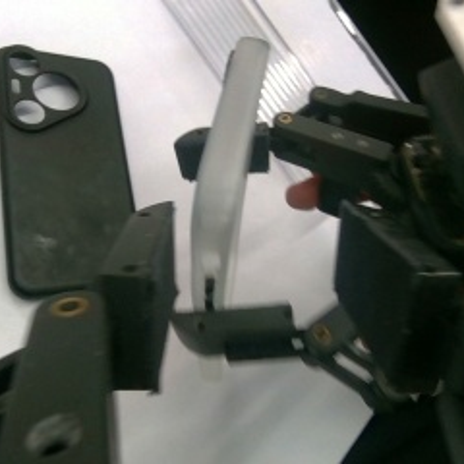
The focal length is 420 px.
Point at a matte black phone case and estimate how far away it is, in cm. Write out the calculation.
Position in the image: (64, 171)
Edges: (2, 173), (125, 164)
Size in pixels = √((125 - 2)² + (173 - 164)²) = 123 px
True size ≈ 7.4 cm
Depth = focal length × true size / size in pixels = 420 × 7.4 / 123 = 25.3 cm
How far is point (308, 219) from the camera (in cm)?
35.3
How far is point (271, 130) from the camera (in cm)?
17.8
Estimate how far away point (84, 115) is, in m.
0.275
